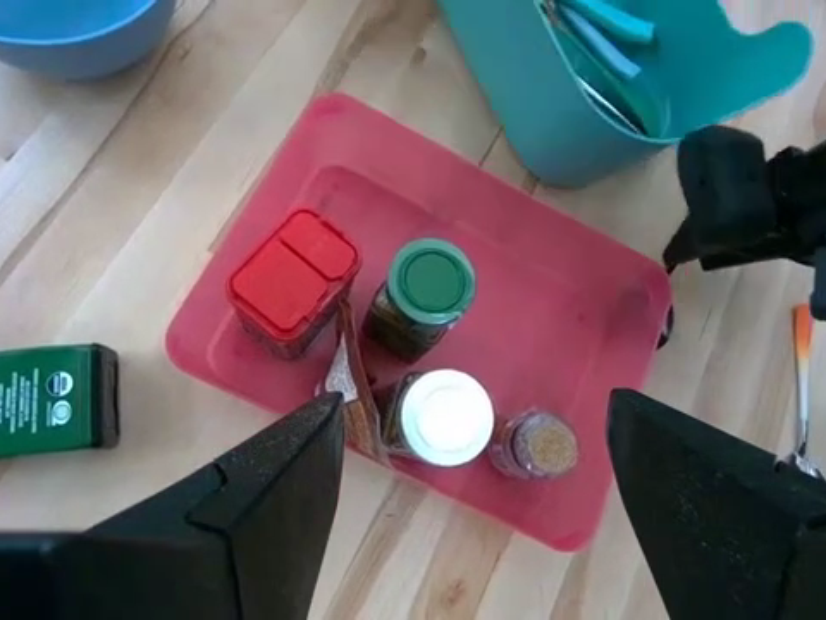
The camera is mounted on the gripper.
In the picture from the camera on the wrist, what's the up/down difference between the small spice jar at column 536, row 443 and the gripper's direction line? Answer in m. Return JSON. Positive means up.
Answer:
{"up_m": -0.122}
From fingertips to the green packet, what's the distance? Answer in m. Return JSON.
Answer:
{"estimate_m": 0.290}
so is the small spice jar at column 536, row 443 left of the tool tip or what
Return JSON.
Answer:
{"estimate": false}
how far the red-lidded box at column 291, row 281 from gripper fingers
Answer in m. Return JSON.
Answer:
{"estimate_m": 0.195}
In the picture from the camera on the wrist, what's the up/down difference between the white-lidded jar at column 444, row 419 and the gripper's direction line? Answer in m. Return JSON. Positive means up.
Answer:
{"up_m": -0.078}
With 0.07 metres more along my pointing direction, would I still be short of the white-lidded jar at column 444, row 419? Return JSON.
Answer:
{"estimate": true}
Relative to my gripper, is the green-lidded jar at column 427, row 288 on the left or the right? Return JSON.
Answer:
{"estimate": "left"}
